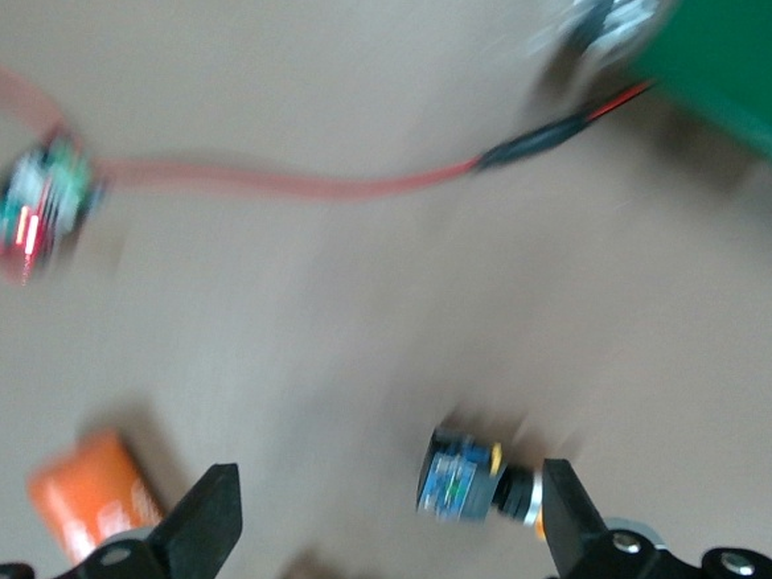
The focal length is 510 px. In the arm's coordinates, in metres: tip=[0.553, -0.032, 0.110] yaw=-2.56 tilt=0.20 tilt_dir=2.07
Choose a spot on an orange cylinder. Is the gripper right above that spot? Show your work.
Orange cylinder: at (89, 495)
Going straight down, the gripper lands at: (411, 329)
Error right in the picture ≈ -0.170 m
Error up in the picture ≈ -0.074 m
Picture right, in the arm's axes = (cos(yaw), sin(yaw)) = (cos(-2.56), sin(-2.56)) = (-0.836, -0.549)
Picture up, in the arm's axes = (-sin(yaw), cos(yaw)) = (0.549, -0.836)
Move = error right × picture right + error up × picture up = -0.170 × (-0.836, -0.549) + (-0.074) × (0.549, -0.836) = (0.101, 0.155) m
Goal = tip + move = (0.553, -0.032) + (0.101, 0.155) = (0.654, 0.123) m
Length of the move = √(0.101² + 0.155²) = 0.185 m
Lined up (within 0.02 m)? 0.185 ≥ 0.02, so no
